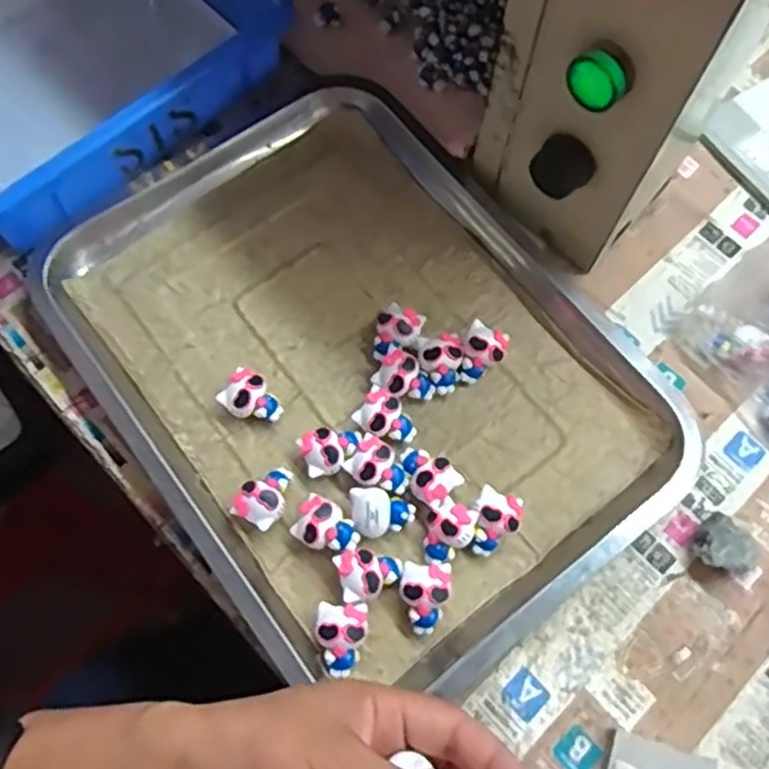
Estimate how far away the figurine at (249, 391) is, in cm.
42.7
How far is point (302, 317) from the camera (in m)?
0.43
